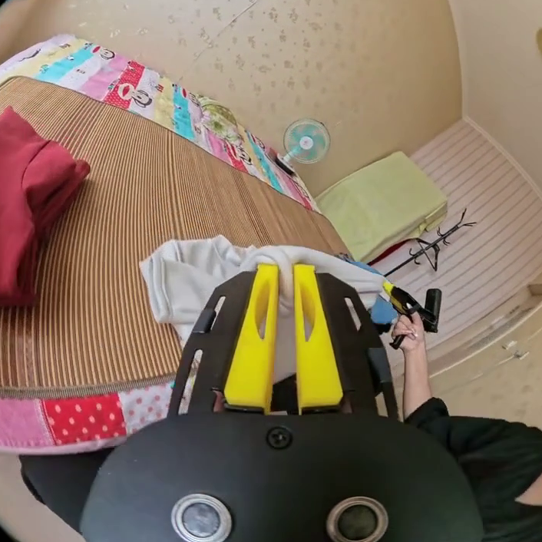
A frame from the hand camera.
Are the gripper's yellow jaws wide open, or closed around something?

The yellow jaws are closed around a bunched part of the white fabric.

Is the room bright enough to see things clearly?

Yes, the room is evenly lit and most things are easy to make out, though the wide-angle view looks curved.

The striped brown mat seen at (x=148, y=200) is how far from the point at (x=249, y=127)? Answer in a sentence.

A straight line from the point at (x=249, y=127) to the striped brown mat seen at (x=148, y=200) would be 130.9cm long.

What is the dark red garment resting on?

The dark red garment is resting on the brown striped mat on the bed.

